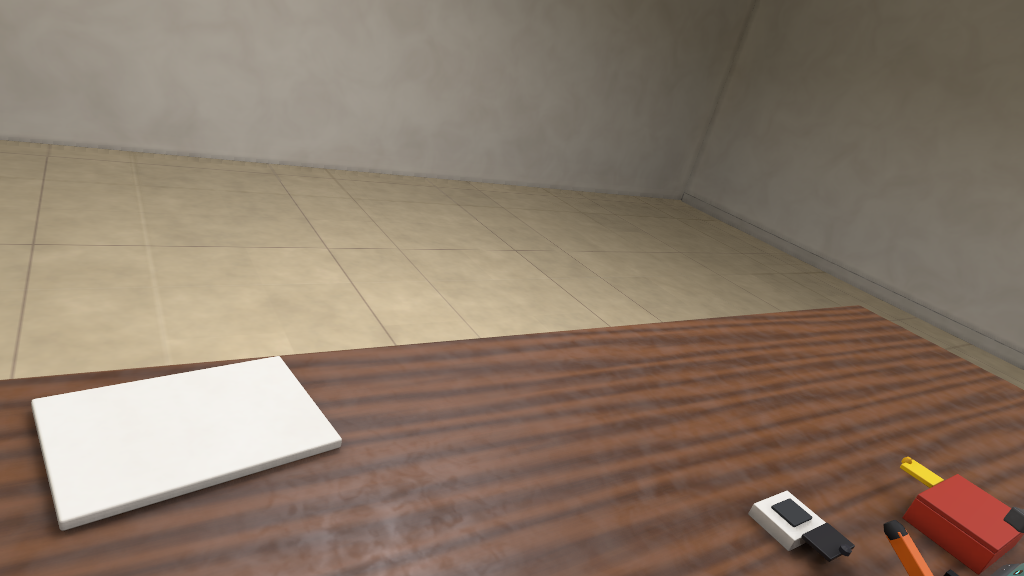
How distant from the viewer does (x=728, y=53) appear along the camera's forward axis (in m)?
6.689

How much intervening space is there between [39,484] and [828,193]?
6.525 m

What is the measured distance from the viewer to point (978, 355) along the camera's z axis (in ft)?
15.545

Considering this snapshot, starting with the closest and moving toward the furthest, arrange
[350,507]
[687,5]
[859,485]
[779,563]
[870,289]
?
1. [350,507]
2. [779,563]
3. [859,485]
4. [870,289]
5. [687,5]

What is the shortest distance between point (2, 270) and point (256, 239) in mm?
1130

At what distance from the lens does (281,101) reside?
4.488 metres

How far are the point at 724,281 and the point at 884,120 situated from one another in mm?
2374

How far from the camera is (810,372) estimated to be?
62.37 inches

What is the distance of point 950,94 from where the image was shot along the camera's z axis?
507.0cm

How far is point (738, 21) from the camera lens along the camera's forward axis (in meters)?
6.541

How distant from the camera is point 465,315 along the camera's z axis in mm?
3154

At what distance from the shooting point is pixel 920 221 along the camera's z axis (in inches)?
207.84

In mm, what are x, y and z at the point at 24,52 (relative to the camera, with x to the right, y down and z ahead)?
(-2958, -1429, 3605)

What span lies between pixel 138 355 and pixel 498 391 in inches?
68.24

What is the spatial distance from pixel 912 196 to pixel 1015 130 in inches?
33.44

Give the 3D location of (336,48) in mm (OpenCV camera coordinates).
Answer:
(-1334, -1821, 4516)

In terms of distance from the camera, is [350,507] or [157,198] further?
[157,198]

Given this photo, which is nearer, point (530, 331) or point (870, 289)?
point (530, 331)

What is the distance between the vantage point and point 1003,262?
4.803 meters

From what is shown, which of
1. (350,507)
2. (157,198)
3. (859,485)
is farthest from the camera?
(157,198)

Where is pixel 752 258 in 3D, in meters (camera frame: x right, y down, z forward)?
(2.317, -0.284, 5.723)

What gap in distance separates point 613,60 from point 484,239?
2.771 metres

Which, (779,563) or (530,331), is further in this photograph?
(530,331)
